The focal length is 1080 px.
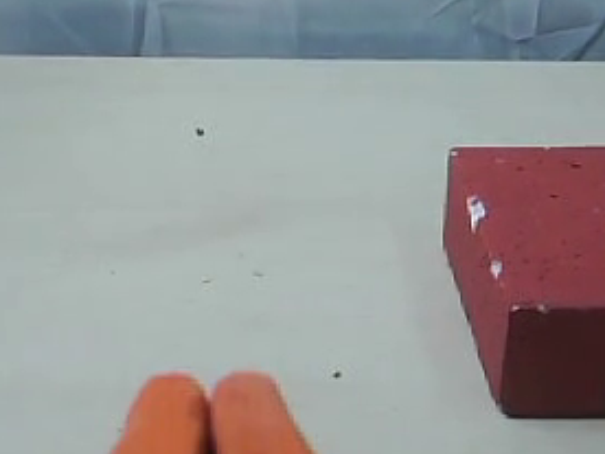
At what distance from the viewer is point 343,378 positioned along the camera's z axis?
428 millimetres

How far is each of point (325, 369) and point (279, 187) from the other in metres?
0.145

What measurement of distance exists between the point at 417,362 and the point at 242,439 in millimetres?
343

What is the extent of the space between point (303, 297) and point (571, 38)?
1.223ft

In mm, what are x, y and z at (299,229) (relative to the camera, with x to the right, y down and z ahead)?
(-2, 1, 521)

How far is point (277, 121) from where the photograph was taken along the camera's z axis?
62.0 cm

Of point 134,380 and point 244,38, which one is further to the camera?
point 244,38

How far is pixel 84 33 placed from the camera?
762 millimetres

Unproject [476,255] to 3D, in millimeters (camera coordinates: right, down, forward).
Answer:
(68, 11, 435)

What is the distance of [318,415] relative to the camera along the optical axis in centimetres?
40.9

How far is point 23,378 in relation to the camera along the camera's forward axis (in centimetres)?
42.1

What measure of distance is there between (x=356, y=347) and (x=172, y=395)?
337 mm

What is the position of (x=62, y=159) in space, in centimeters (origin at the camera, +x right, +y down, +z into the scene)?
(-13.0, -3.7, 57.6)

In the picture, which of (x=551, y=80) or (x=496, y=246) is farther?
(x=551, y=80)

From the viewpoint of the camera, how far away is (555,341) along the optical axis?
394 mm

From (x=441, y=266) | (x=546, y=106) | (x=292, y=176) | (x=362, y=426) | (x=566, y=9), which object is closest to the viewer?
(x=362, y=426)

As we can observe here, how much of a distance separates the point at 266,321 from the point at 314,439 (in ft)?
0.240

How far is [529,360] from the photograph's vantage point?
0.398 metres

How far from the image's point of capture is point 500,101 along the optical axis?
2.126 feet

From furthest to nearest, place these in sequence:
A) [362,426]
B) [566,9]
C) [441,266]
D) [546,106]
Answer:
[566,9] > [546,106] > [441,266] > [362,426]

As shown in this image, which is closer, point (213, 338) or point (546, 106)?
point (213, 338)

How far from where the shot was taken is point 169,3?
2.448 ft

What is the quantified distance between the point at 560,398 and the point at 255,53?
417 millimetres
